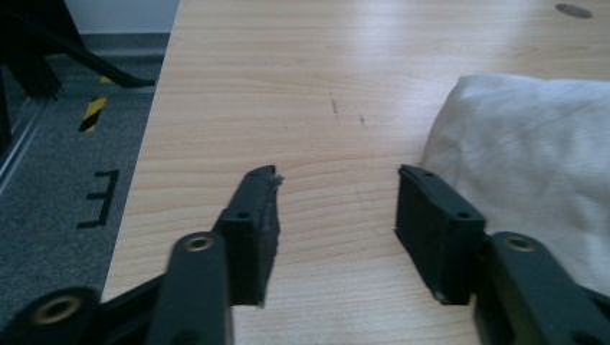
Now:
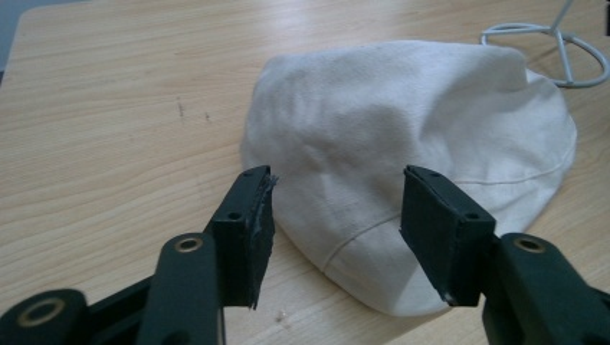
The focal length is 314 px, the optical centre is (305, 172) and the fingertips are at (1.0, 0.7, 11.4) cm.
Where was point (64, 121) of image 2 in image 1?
[221, 94]
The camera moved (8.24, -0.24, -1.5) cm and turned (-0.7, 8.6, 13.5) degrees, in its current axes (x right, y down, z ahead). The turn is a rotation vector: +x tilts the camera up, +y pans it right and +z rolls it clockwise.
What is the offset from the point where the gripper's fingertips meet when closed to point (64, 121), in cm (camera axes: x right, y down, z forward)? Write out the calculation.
In image 1: (221, 94)
Lens distortion: small
With the camera's turn undone = (221, 94) rotated by (0.7, -8.6, -13.5) degrees = (150, 114)
Shift in x = 150 - 64 = 86 px
Pixels from centre = 150 - 305 = -155 px
Depth = (focal length * move right - pixels from centre * move ahead) / shift = (314 * 8.24 - (-155) * (-1.5)) / 86 = (2587.36 - 232.5) / 86 = 2354.86 / 86 = 27.4 cm
Right of the camera ~ -21.4 cm
Down from the camera ~ -4.5 cm
Offset = (right, down, depth) - fingertips = (-21.4, -4.5, 27.4) - (1.0, 0.7, 11.4) = (-22.4, -5.2, 16.0) cm
Is that point where the fingertips would close? no
